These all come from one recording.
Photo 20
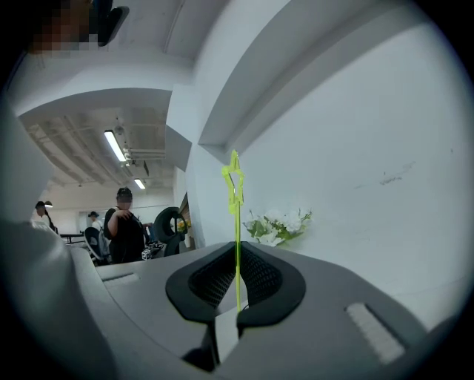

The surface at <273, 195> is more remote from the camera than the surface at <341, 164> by 0.177 m.
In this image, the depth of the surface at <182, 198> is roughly 1.763 m.
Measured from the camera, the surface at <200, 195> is 0.513 m away.
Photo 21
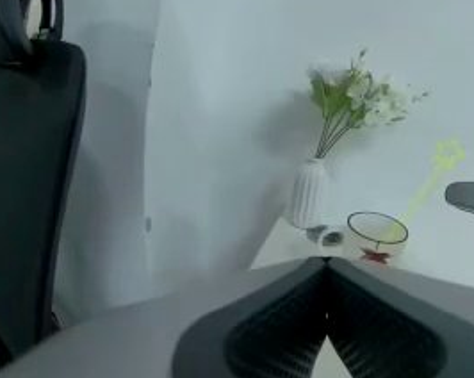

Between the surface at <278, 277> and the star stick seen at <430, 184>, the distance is 0.475 m.
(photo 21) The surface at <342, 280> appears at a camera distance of 0.094 m.
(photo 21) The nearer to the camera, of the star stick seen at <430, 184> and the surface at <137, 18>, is the surface at <137, 18>.
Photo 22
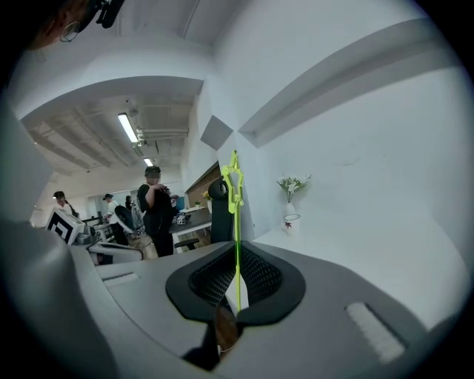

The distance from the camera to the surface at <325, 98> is 0.387 m.
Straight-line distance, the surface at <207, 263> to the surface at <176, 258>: 0.022 m.
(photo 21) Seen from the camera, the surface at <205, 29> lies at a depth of 0.435 m.
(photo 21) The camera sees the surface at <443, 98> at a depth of 0.365 m.
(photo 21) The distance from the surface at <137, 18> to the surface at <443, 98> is 0.527 m.
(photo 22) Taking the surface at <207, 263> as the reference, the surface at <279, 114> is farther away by 0.591 m.
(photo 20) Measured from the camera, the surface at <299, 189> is 0.294 m away.
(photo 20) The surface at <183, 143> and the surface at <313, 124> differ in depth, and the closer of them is the surface at <313, 124>.
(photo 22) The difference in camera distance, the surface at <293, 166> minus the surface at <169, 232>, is -0.372 m.
